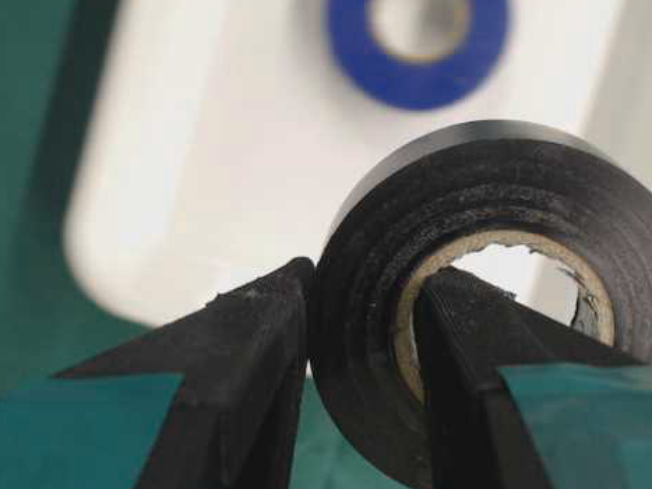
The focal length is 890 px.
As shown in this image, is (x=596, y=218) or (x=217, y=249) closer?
(x=596, y=218)

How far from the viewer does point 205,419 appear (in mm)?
92

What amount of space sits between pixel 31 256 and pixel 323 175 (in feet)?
0.43

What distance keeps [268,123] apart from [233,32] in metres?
0.04

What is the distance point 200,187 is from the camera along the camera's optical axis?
0.38m

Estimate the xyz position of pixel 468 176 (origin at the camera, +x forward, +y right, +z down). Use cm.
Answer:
(14.0, 2.2, -1.1)

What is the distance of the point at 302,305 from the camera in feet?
0.48

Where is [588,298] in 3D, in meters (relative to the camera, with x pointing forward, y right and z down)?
(0.142, 0.042, 0.009)

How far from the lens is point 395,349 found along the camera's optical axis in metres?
0.15

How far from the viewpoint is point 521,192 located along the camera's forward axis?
5.48 inches

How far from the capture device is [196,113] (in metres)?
0.38

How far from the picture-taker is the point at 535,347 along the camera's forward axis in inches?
4.35

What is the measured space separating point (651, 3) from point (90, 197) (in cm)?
23.8

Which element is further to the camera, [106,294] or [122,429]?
[106,294]

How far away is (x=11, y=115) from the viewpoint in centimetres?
38.3

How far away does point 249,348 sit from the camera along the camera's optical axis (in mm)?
112

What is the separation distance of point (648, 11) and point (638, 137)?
5.3 centimetres

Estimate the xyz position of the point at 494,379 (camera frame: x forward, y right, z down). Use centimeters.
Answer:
(10.2, 1.9, 1.6)

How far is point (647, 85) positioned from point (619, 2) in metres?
0.04

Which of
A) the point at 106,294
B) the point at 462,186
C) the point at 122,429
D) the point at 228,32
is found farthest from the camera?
the point at 228,32

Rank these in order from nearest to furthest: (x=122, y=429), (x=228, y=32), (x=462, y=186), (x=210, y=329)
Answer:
(x=122, y=429), (x=210, y=329), (x=462, y=186), (x=228, y=32)

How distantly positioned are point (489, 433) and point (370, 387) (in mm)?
65
